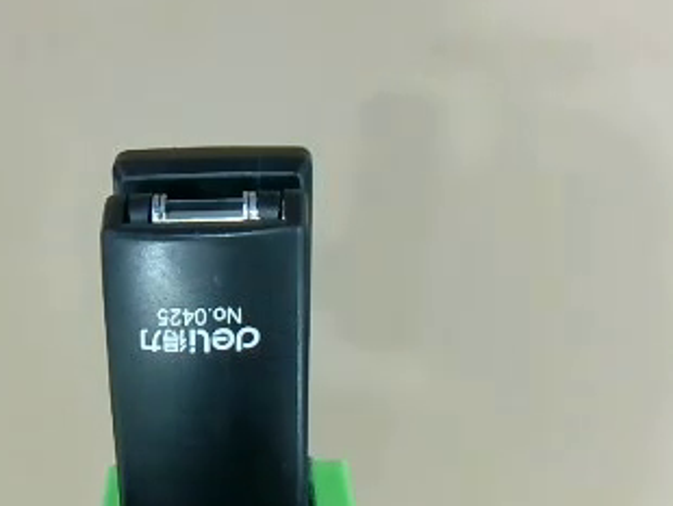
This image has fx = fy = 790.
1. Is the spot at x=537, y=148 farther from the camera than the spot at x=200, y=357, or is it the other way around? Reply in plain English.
The spot at x=537, y=148 is deeper.
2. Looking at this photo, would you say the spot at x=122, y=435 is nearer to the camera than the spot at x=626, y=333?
yep
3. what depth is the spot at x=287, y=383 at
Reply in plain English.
Its depth is about 0.111 m.
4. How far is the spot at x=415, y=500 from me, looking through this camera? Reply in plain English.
I'd estimate 0.430 m.
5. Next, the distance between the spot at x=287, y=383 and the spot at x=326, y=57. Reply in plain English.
It comes to 0.287 m.
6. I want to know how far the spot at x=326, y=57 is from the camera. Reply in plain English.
0.375 m.
